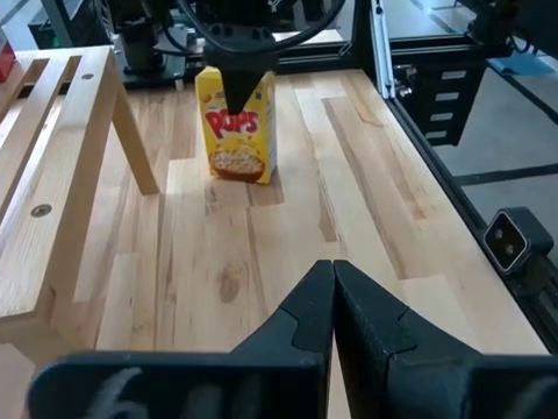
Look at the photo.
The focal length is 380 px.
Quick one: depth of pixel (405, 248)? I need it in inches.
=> 14.6 inches.
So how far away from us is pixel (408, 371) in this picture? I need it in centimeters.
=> 5.1 centimeters, roughly.
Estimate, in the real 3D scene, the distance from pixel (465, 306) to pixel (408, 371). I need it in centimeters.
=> Looks like 31.7 centimeters.
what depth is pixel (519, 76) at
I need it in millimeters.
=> About 2431 millimeters.
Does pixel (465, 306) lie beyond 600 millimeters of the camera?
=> No.
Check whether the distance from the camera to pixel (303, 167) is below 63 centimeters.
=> Yes.
